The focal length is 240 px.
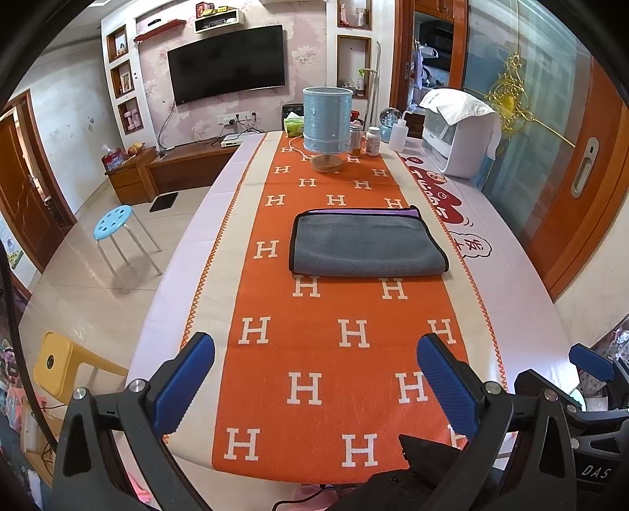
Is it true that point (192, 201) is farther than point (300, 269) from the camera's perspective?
Yes

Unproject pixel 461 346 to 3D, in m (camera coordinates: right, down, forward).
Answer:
(0.238, 0.129, 0.322)

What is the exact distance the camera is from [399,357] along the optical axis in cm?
32.0

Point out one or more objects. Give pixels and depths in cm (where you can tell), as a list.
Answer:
- orange H-patterned runner [315, 354]: 32.8 cm
- grey towel [366, 246]: 45.3 cm
- blue lamp [327, 126]: 55.7 cm
- white appliance [460, 134]: 56.6 cm
- yellow stool [59, 362]
- blue stool [114, 224]: 103.1 cm

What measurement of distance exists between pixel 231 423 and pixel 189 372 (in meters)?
0.247

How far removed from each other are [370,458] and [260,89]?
96.87 inches

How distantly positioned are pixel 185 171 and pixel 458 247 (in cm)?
230.3

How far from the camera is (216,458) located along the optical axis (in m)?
0.220

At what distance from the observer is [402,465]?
214 mm

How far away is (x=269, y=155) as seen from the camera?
77.7 cm

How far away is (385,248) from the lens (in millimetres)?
448

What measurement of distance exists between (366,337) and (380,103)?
77.56 inches

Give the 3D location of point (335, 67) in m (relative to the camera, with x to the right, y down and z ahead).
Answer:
(0.187, -1.695, 1.534)

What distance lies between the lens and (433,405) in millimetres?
266

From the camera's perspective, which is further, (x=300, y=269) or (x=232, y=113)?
(x=232, y=113)

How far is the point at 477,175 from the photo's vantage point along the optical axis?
2.213 ft

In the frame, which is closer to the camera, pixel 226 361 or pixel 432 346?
pixel 432 346

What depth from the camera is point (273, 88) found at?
5.711 feet
